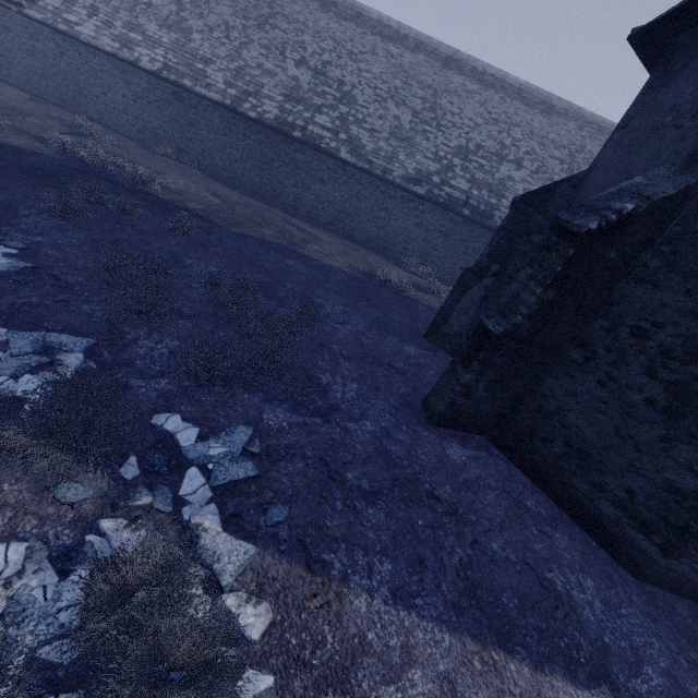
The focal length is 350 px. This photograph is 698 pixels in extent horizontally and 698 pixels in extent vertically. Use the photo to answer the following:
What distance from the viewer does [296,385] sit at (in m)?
6.25

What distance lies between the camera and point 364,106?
1583 centimetres

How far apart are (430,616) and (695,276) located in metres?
5.54

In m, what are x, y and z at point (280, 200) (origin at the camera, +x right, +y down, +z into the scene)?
(-3.17, -6.93, 16.25)

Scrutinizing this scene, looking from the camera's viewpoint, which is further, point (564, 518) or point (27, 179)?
point (27, 179)

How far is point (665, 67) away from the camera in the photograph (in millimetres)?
6121

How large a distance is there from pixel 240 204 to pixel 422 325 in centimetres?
891

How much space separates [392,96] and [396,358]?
14.4 metres

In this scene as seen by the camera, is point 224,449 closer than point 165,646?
No

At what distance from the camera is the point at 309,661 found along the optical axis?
3.19 m

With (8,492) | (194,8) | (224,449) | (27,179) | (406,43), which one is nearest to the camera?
(8,492)

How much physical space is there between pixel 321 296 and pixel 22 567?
7836 mm

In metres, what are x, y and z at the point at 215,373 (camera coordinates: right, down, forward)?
(-2.02, 0.37, 5.28)

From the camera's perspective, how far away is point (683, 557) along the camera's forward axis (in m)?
5.14

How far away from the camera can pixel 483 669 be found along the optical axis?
12.1 ft

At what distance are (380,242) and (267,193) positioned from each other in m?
5.69

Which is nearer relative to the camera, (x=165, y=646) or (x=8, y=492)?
(x=165, y=646)

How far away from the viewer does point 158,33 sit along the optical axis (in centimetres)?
1510

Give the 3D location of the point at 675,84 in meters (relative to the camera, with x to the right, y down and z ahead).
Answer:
(5.27, -4.27, 5.63)

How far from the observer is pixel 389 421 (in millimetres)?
6414

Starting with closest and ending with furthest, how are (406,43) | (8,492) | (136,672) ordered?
(136,672), (8,492), (406,43)

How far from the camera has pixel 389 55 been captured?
56.1 ft

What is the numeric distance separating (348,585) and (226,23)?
856 inches
